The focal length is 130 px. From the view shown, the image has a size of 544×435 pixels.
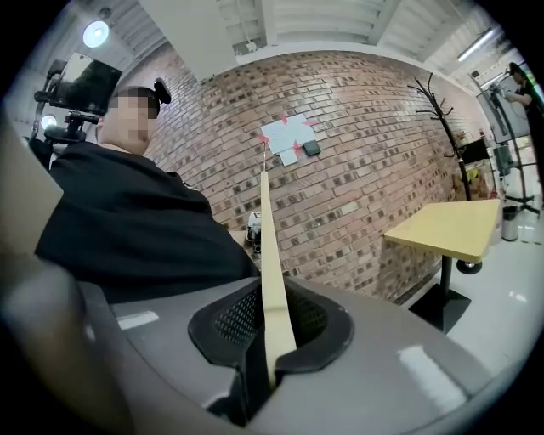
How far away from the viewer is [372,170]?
0.686 m

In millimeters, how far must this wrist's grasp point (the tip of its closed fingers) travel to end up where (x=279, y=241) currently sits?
638

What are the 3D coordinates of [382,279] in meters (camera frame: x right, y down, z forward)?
(0.773, 0.460, 0.700)

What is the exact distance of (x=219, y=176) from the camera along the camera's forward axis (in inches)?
29.29

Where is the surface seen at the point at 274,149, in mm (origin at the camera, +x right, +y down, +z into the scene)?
(3, -390, 716)

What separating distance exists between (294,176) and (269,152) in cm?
21.0

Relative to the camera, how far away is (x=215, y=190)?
0.749 meters

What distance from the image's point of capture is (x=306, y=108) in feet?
2.276

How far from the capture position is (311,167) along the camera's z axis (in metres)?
0.707

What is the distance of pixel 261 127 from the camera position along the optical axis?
2.348 ft

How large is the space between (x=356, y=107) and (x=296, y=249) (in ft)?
3.583

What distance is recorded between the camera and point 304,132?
2.300 feet

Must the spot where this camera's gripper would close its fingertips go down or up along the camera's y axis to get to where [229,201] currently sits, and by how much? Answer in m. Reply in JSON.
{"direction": "up", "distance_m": 0.136}

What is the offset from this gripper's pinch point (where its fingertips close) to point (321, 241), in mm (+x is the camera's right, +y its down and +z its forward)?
(289, 101, 614)

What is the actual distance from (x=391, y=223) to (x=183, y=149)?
1.539m

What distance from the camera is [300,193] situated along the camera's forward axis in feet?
2.352

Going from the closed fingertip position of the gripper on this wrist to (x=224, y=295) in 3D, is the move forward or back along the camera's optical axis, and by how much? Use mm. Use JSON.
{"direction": "back", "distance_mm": 36}

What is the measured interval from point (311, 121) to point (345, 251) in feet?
2.786

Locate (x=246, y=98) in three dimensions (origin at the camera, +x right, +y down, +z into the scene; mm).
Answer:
(-194, -831, 713)

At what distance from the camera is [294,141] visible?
707 mm

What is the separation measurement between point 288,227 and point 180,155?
0.906 metres

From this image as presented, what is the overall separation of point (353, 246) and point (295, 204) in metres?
0.448
